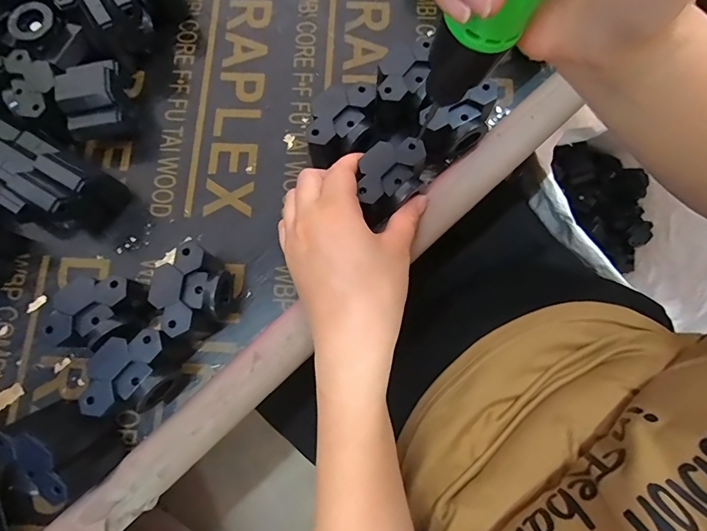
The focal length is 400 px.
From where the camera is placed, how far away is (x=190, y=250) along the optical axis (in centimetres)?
24.6

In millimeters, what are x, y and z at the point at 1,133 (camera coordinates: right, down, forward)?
(-248, -93, 279)

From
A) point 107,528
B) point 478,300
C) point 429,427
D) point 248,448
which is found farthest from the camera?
point 248,448

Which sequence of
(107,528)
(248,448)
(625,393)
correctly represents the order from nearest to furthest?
(107,528) → (625,393) → (248,448)

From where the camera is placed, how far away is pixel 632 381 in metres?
0.277

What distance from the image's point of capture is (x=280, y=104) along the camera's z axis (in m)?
0.314

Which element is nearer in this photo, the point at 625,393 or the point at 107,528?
the point at 107,528

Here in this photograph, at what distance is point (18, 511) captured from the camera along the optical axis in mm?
248

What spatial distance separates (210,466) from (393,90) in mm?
987

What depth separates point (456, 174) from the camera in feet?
0.936

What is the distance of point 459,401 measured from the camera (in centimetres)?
30.7

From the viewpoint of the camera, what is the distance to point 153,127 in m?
0.316

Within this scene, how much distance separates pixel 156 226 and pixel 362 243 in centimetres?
16.7

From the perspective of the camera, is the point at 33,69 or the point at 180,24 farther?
the point at 180,24

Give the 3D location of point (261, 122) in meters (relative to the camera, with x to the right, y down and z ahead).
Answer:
(-0.072, -0.112, 0.311)

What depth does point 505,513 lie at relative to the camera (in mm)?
267

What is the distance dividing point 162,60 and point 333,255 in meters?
0.239

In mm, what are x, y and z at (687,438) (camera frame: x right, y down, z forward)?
(167, 86, 198)

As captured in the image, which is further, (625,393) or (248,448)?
(248,448)

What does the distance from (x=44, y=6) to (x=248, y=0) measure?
0.488ft

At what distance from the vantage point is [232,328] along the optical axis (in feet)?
0.903

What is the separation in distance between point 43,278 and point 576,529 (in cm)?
37.0

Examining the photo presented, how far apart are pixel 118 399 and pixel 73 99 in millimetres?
208
